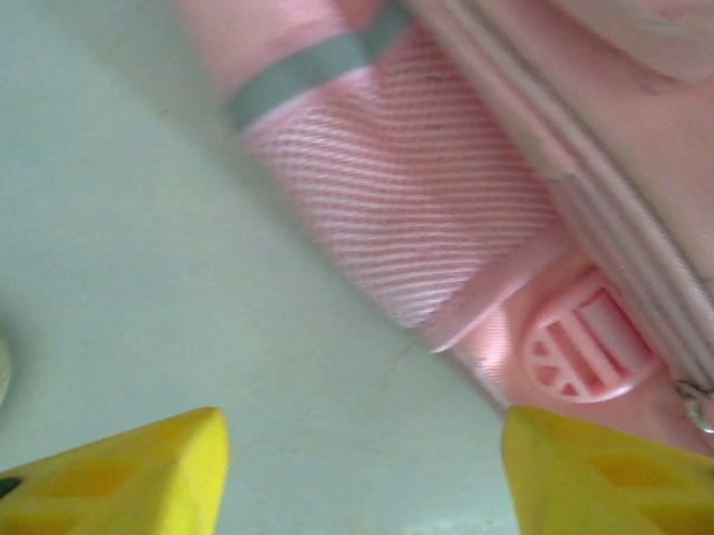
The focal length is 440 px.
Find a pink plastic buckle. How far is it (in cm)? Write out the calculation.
Location: (586, 356)
Opposite edges: (551, 301), (615, 396)
Apparent span = √((615 − 551)² + (396 − 301)²) = 115 px
Real span ≈ 3.3 cm
Distance from the camera = focal length × real span / apparent span = 440 × 3.3 / 115 = 12.6 cm
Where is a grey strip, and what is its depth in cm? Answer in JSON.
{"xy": [310, 67], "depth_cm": 11.9}
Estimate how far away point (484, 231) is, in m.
0.12
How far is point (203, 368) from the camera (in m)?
0.17
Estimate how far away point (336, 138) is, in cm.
12.2
